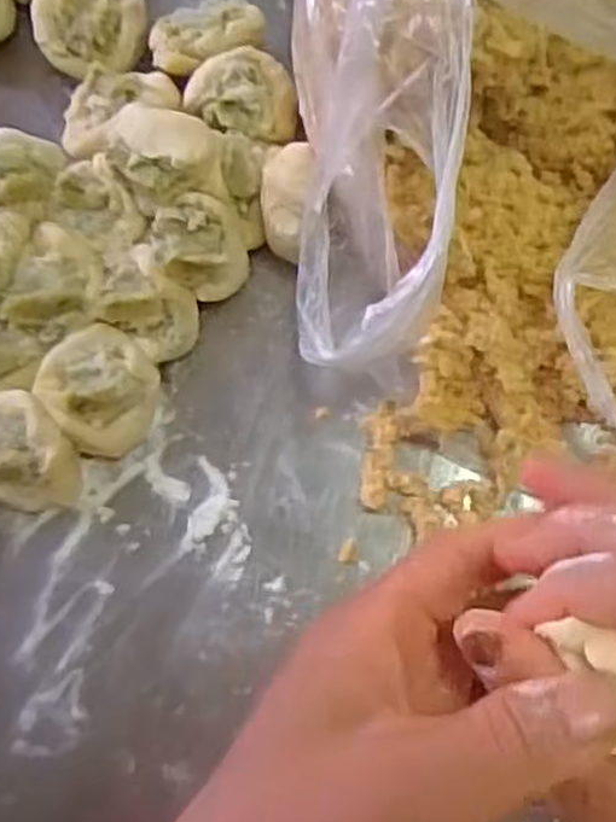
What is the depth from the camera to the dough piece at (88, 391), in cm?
38.0
